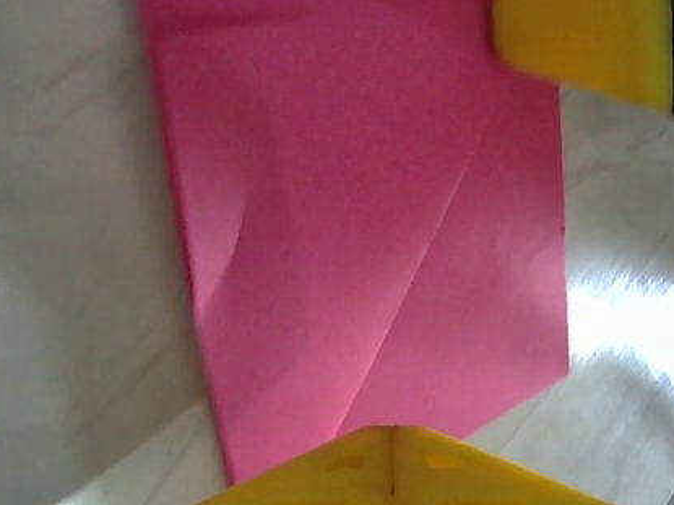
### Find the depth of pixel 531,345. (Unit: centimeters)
Depth: 15.6 centimeters.

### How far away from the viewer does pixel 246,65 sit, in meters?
It's roughly 0.100 meters from the lens.

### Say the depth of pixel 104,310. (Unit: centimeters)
It's roughly 9.6 centimeters from the lens.

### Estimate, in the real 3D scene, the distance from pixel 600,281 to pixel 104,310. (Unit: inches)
Roughly 5.1 inches in a straight line.

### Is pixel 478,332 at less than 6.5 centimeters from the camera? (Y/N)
N

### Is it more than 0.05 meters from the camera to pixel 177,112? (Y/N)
Y

